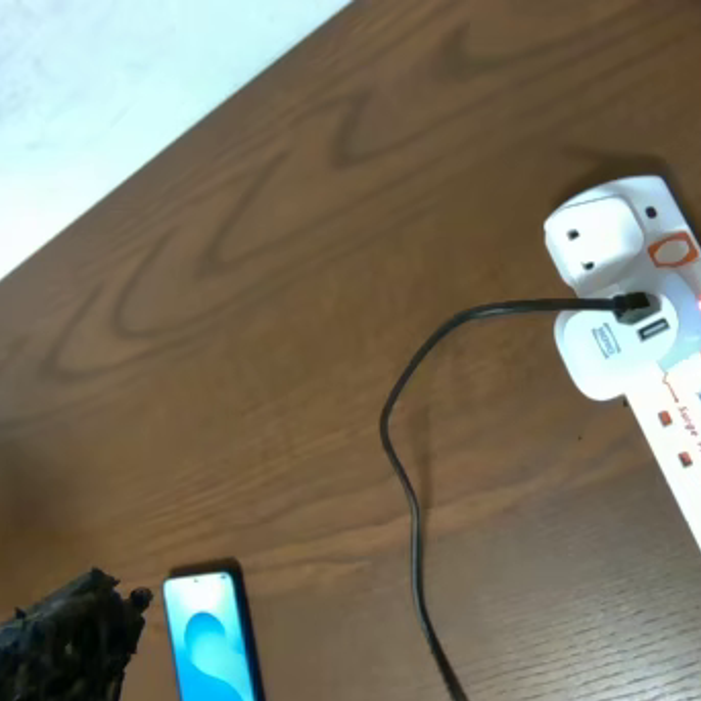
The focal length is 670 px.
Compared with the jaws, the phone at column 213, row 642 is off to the left.
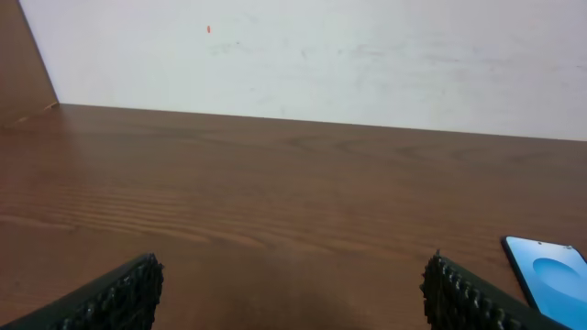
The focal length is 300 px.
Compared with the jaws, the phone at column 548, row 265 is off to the right.
